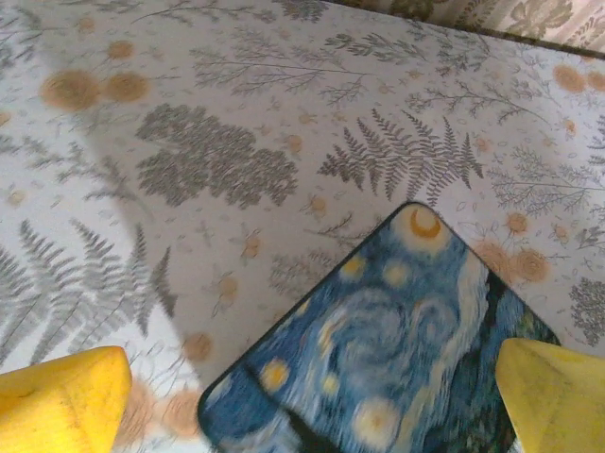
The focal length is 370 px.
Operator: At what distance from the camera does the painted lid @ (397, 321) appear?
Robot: 196 mm
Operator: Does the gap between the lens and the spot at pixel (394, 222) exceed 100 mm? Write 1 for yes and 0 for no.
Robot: 1
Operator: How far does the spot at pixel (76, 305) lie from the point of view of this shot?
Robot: 236 mm
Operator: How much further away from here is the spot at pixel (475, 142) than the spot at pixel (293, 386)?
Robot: 175 mm
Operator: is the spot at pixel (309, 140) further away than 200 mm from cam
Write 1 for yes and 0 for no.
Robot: 1
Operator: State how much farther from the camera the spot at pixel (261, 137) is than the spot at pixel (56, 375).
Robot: 230 mm
